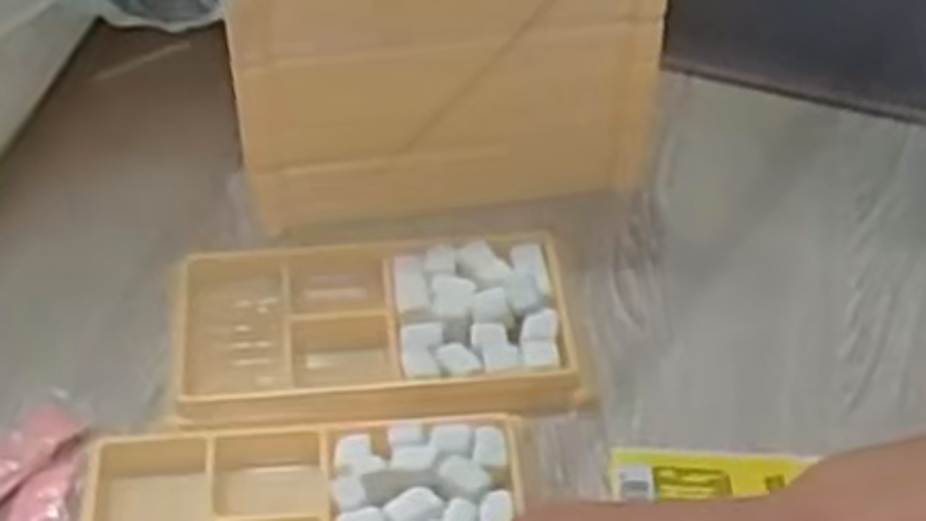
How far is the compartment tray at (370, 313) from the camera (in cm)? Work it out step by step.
Edge pixels: (173, 337), (575, 319)
Actual size ≈ 13.0 cm
Apparent size = √((575 - 173)² + (337 - 319)²) = 402 px
Focal length ≈ 1360 px
Depth = focal length × actual size / apparent size = 1360 × 13.0 / 402 = 44.0 cm
